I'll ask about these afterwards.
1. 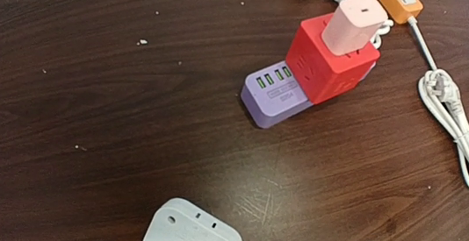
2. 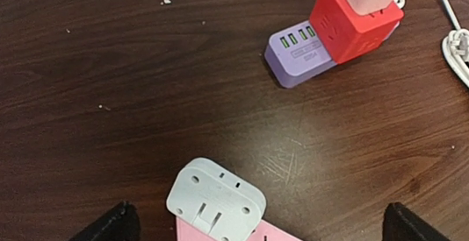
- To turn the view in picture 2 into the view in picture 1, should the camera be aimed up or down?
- up
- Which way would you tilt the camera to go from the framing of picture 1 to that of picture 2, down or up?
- down
